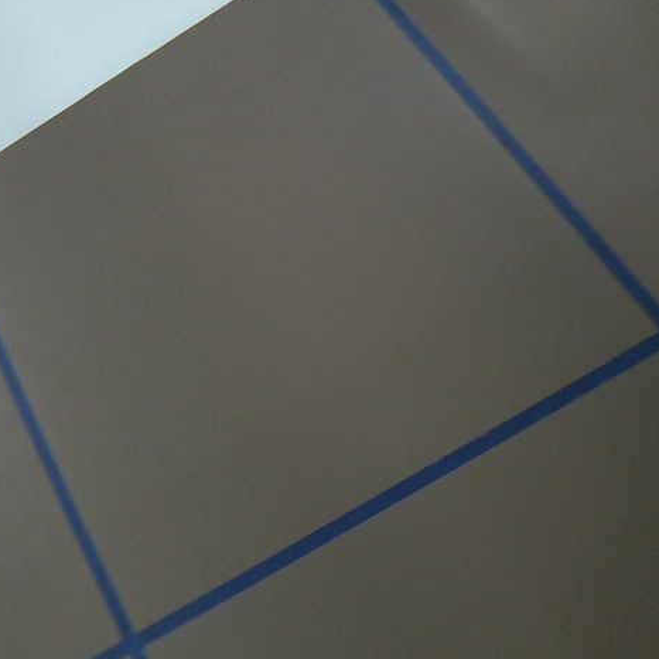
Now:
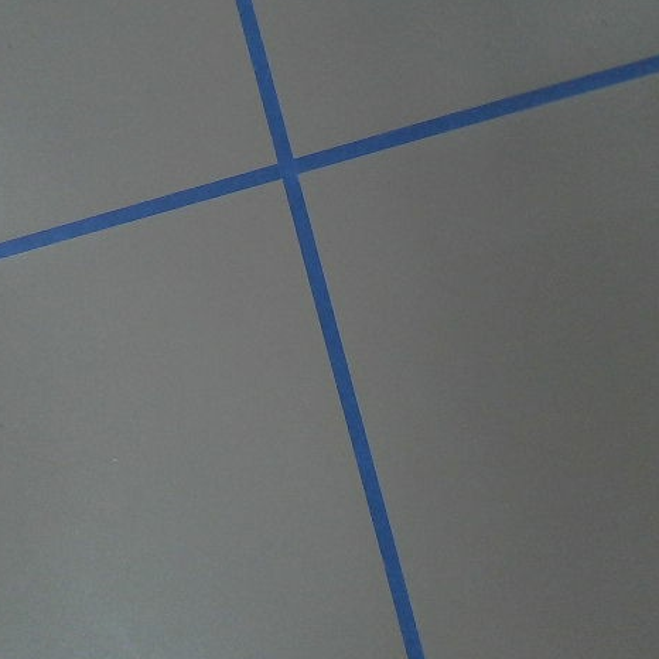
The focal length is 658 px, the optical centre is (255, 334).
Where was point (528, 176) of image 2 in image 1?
[321, 626]
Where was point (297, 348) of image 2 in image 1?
out of view
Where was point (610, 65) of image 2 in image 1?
[365, 501]
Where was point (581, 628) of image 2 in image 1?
out of view
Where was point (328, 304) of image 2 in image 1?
out of view
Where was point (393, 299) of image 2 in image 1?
out of view
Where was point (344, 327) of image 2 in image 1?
out of view
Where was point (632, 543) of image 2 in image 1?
out of view
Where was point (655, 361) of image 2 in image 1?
out of view
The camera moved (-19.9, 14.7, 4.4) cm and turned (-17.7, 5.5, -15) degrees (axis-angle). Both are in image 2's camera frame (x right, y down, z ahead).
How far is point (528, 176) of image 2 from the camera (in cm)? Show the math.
In image 1: (321, 626)
Lens distortion: small
With the camera's turn undone = (321, 626) rotated by (17.7, -5.5, 15) degrees = (209, 406)
Parallax in x = 209 - 528 = -319 px
Pixels from centre = 209 - 255 = -46 px
Depth = (focal length * move right - pixels from centre * move ahead) / parallax = (658 * (-19.9) - (-46) * 4.4) / (-319) = (-13094.2 - (-202.4)) / (-319) = -12891.8 / (-319) = 40.4 cm
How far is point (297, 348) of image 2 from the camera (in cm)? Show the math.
In image 1: out of view, so can't triangulate
Depth by eye ~ 41.9 cm
